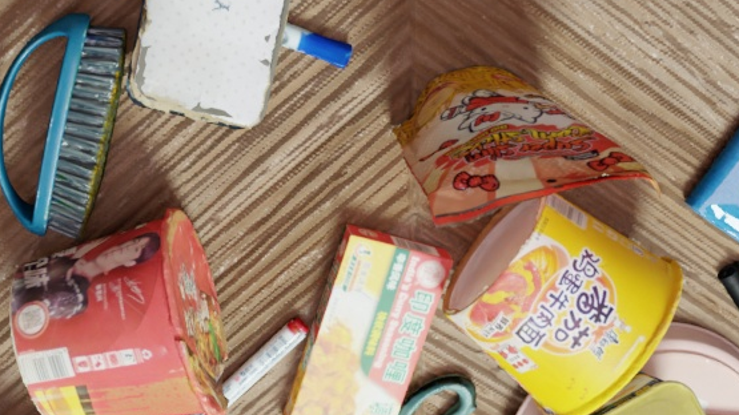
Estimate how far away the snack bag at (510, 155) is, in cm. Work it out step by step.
Edge pixels: (428, 206), (644, 167)
True size ~ 13.2 cm
Size in pixels = sqrt((644 - 428)**2 + (206 - 167)**2) = 219 px
Focal length ~ 1220 px
Depth = focal length * true size / size in pixels = 1220 * 13.2 / 219 = 73.5 cm
